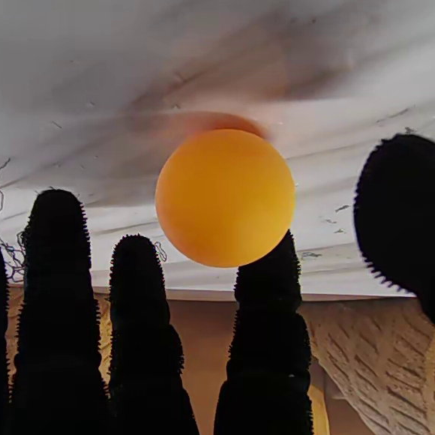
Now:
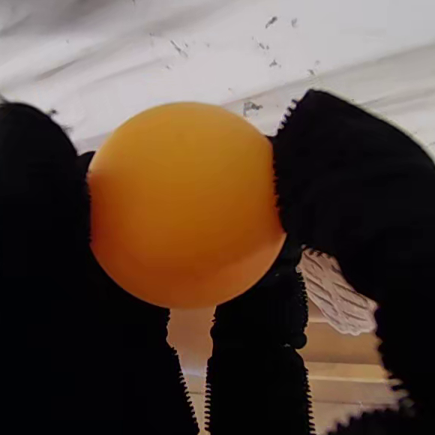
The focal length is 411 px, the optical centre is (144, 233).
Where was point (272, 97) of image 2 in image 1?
[333, 250]
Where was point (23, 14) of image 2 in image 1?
[98, 198]
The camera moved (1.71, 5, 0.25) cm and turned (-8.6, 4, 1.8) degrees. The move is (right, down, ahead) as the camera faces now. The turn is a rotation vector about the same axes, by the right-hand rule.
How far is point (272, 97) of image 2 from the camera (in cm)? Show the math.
In image 1: (333, 250)
Lens distortion: small
Without the rotation = (333, 250) rotated by (8.6, -4, -1.8) degrees = (300, 183)
Parallax in y = 183 − 97 = 86 px
Pixels from centre = 183 − 233 = -50 px
Depth = (focal length × move down − pixels from centre × move ahead) ÷ parallax = (411 × 5 − (-50) × 0.25) ÷ 86 = (2055 − (-12.5)) ÷ 86 = 2067.5 ÷ 86 = 24.0 cm
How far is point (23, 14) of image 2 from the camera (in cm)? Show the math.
In image 1: (98, 198)
Lens distortion: small
Without the rotation = (98, 198) rotated by (8.6, -4, -1.8) degrees = (65, 136)
Parallax in y = 136 − 14 = 122 px
Pixels from centre = 136 − 233 = -97 px
Depth = (focal length × move down − pixels from centre × move ahead) ÷ parallax = (411 × 5 − (-97) × 0.25) ÷ 122 = (2055 − (-24.25)) ÷ 122 = 2079.25 ÷ 122 = 17.0 cm
